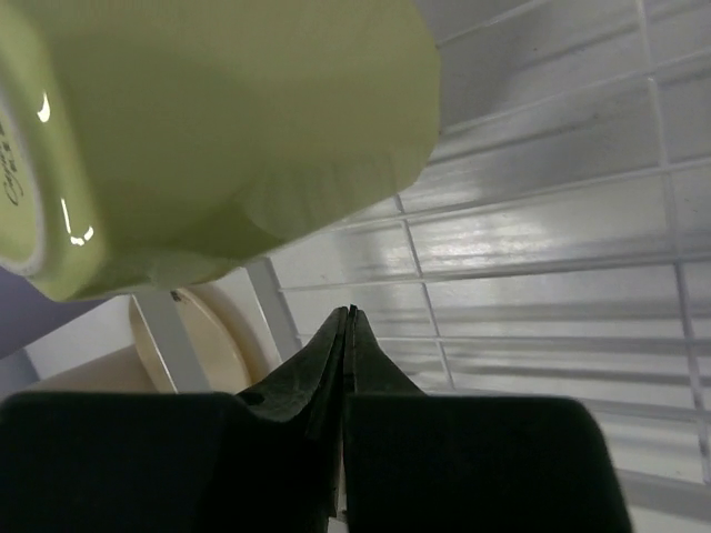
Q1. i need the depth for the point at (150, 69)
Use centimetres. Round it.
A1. Roughly 7 cm from the viewpoint.

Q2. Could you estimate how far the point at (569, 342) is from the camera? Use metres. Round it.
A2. Its depth is about 0.20 m.

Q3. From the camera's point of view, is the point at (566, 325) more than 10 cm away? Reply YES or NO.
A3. YES

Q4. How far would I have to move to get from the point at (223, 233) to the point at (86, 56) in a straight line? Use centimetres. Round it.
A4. About 4 cm.

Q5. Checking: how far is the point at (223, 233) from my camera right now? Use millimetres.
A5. About 88 mm.

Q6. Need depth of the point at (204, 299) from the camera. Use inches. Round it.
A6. Somewhere near 13 in.

